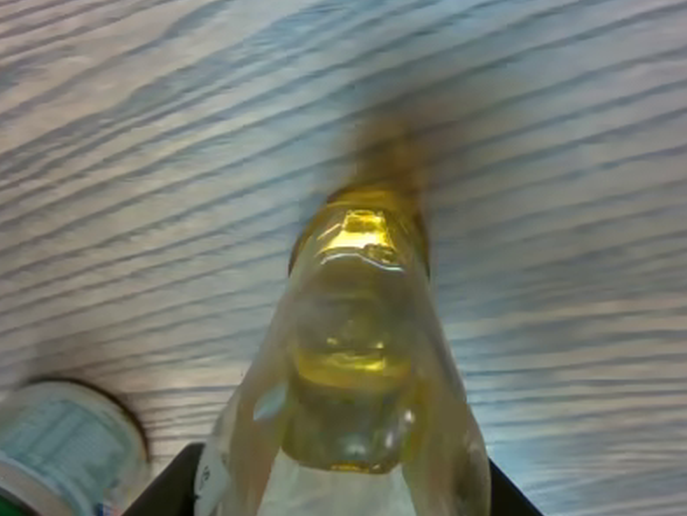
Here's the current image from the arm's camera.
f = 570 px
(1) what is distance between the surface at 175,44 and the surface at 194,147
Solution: About 33 millimeters
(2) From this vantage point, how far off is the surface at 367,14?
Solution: About 171 millimeters
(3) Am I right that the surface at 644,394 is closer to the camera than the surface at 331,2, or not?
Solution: No
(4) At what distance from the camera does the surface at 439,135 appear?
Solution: About 179 millimeters
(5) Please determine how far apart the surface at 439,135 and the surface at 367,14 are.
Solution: About 42 millimeters
